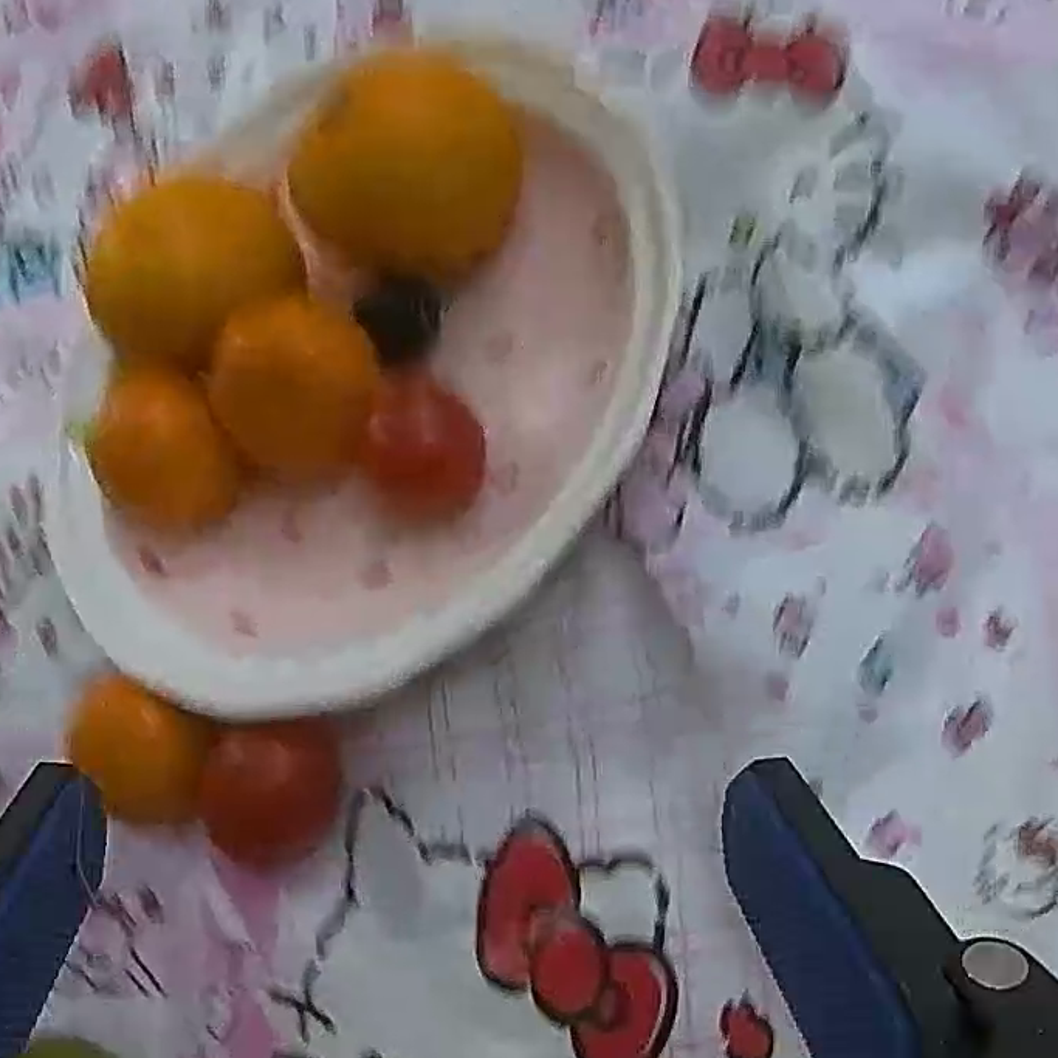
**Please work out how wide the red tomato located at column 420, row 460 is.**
2.9 cm

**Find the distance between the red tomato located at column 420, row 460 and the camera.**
21.7 cm

